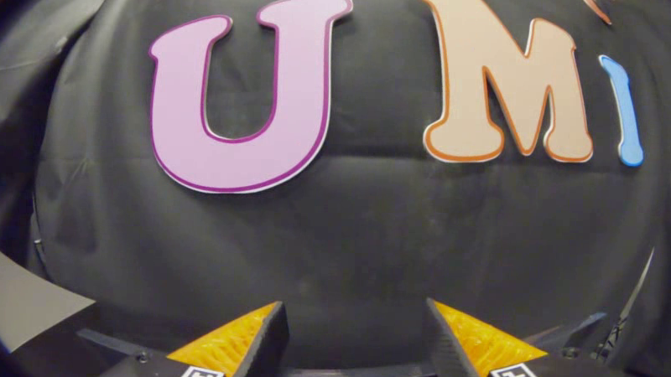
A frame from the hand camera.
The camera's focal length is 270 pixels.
pixel <411, 55> camera range: 330 millimetres
pixel <561, 149> distance to camera: 346 millimetres
camera-to-pixel <481, 87> distance: 327 millimetres
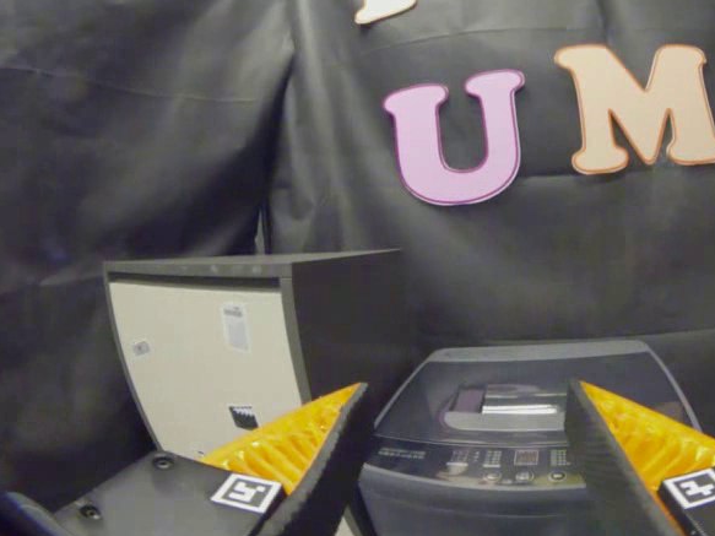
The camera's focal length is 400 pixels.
pixel <389, 43> camera range: 781 millimetres
pixel <573, 88> distance to camera: 618 millimetres
camera-to-pixel <317, 134> distance: 868 millimetres
